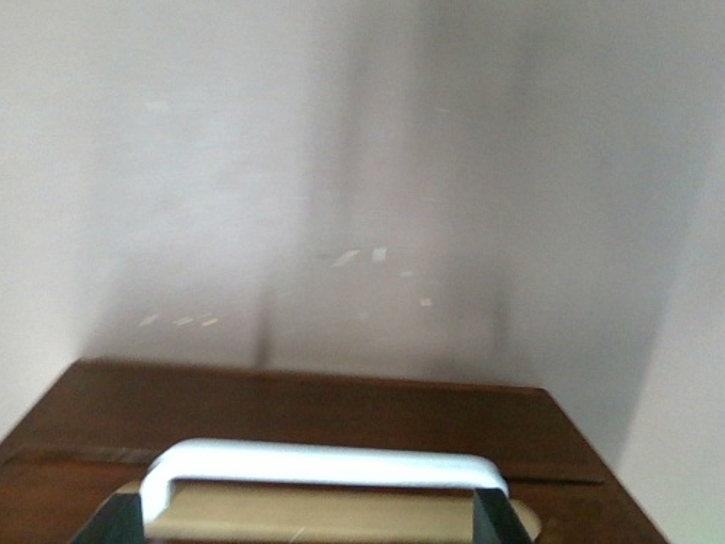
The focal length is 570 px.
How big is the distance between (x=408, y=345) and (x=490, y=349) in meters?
0.060

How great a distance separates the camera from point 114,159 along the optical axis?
1.137 ft

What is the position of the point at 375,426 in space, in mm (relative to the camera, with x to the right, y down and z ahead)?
(8, 95, 343)

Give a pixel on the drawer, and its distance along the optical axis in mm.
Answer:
(339,515), 238 mm

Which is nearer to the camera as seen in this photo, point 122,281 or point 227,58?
point 227,58

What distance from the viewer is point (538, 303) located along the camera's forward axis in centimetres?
40.3

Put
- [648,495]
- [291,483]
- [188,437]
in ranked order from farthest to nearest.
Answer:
[648,495]
[188,437]
[291,483]

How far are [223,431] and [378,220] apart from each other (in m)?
0.165

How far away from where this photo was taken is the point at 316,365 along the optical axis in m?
0.401

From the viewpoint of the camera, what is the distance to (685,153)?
38.2 cm

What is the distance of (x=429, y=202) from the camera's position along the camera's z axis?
0.375 metres

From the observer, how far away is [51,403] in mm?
323

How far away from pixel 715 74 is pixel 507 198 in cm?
14.9

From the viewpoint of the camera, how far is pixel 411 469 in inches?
10.01

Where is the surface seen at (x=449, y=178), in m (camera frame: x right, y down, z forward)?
(0.056, -0.060, 0.371)

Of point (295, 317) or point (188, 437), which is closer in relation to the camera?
point (188, 437)

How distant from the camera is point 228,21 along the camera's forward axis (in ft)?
1.085

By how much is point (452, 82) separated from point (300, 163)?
10.7cm

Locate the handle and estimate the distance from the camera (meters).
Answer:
(326,464), 0.248 meters
